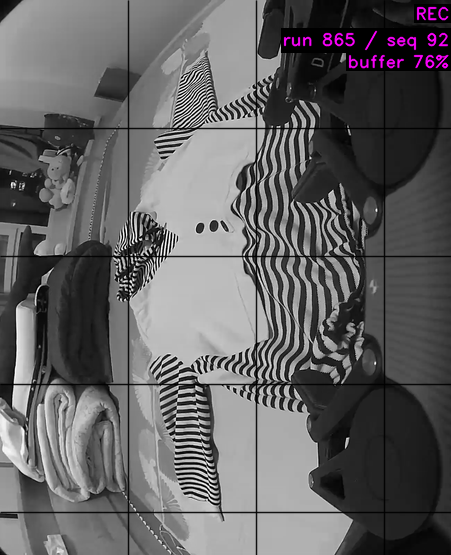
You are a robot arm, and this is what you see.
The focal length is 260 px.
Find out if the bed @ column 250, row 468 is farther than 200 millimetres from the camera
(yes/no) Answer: yes
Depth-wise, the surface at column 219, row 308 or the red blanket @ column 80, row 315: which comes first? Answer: the surface at column 219, row 308
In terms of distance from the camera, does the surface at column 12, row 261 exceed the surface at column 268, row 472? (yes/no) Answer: yes
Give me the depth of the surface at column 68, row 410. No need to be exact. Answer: ~802 millimetres
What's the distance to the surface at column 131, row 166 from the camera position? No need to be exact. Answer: ~884 millimetres
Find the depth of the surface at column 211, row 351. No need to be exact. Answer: ~422 millimetres
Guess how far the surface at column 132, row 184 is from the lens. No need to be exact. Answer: ~841 millimetres
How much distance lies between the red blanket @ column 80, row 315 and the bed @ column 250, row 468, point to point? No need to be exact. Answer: ~814 millimetres
